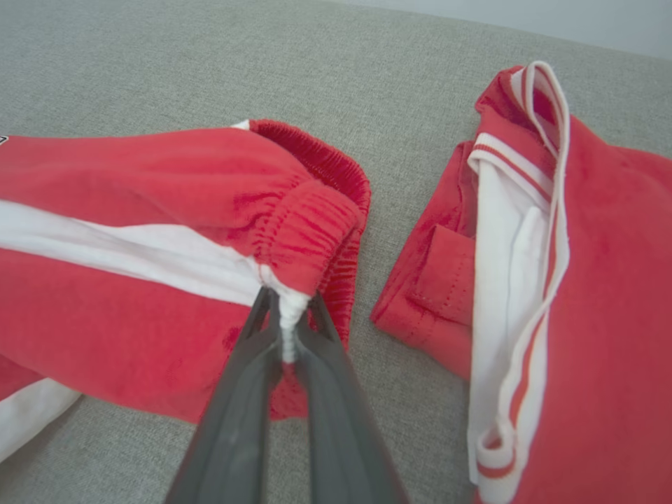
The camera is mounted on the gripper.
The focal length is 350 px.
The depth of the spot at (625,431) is four inches.
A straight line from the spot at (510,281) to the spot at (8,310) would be seven inches long.
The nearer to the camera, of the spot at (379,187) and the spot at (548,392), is the spot at (548,392).
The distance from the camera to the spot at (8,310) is four inches.
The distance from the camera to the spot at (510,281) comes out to five inches.
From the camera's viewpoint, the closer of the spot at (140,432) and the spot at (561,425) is the spot at (561,425).
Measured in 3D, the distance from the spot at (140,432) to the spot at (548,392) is five inches.
